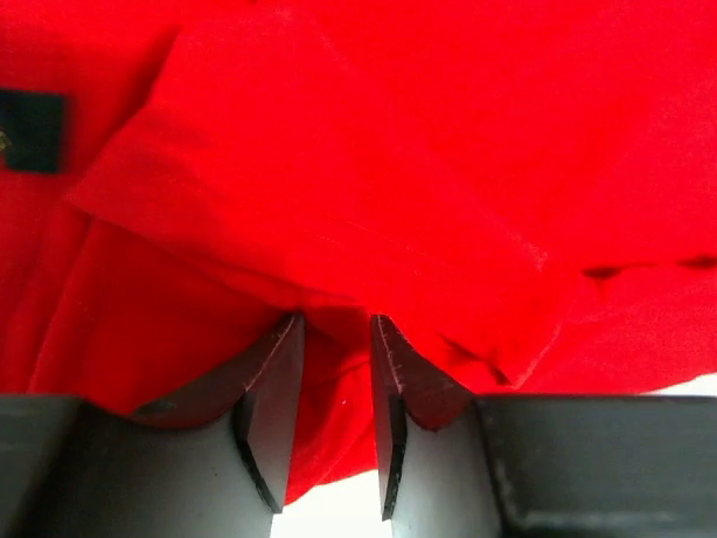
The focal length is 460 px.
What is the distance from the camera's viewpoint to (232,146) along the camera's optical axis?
4.45 inches

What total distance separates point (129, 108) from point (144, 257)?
0.121 feet

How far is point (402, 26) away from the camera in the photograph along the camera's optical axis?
0.127 m

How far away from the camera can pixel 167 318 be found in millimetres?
124

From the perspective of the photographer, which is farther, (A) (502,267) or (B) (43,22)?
(A) (502,267)

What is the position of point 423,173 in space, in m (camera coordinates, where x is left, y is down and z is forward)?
(-0.021, -0.031, 0.148)

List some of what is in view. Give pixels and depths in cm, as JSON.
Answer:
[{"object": "black label", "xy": [26, 131], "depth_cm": 9.0}]

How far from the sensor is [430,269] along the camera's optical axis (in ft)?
0.538

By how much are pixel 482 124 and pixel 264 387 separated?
11.5cm

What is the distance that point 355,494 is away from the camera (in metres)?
0.204

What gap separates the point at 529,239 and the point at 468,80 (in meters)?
0.070

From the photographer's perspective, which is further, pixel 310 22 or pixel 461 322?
pixel 461 322

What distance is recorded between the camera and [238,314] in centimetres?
13.3

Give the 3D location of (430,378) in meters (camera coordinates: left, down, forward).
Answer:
(-0.014, 0.022, 0.092)

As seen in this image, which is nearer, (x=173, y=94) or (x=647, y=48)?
(x=173, y=94)

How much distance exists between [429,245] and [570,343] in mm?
96

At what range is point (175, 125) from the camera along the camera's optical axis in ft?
0.339

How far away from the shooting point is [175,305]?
12.4cm
